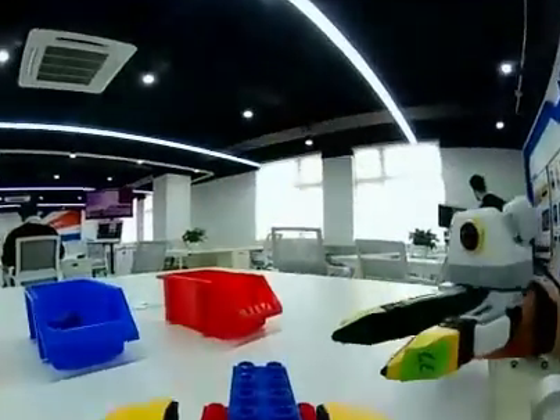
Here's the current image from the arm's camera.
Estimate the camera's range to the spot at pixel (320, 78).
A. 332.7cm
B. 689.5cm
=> A. 332.7cm
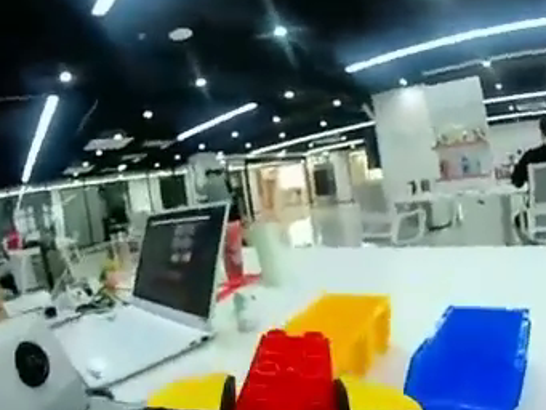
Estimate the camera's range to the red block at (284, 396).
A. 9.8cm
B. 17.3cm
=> A. 9.8cm
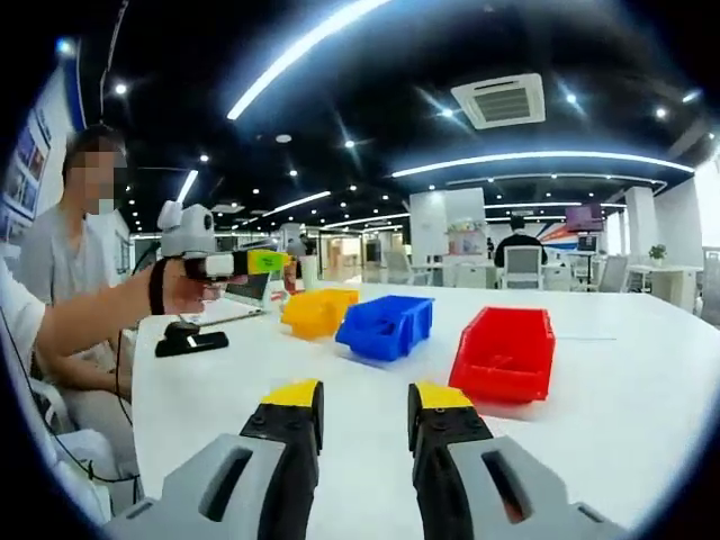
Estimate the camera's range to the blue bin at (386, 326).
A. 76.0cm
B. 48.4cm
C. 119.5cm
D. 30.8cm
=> B. 48.4cm
